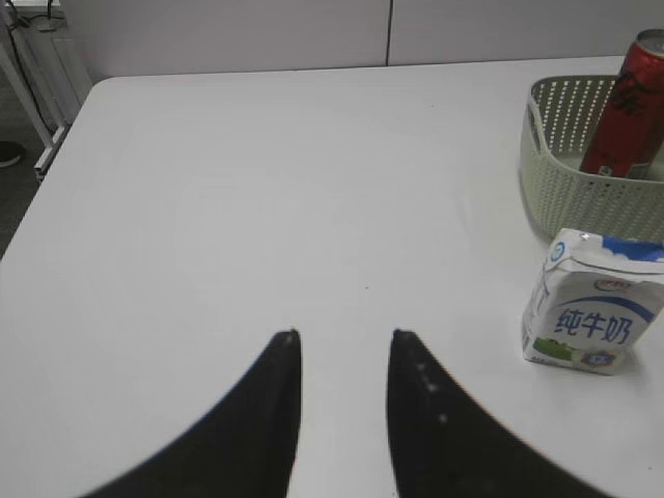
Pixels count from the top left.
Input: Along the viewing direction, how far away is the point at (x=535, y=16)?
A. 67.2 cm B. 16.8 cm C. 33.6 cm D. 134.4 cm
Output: A
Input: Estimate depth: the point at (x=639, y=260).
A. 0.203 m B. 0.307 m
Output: B
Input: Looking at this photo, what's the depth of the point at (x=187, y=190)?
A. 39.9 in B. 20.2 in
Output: B
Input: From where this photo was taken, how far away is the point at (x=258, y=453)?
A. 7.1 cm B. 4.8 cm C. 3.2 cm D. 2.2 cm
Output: A
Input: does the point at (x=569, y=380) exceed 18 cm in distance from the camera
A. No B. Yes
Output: B
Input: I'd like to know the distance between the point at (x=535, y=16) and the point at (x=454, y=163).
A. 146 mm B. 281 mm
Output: B
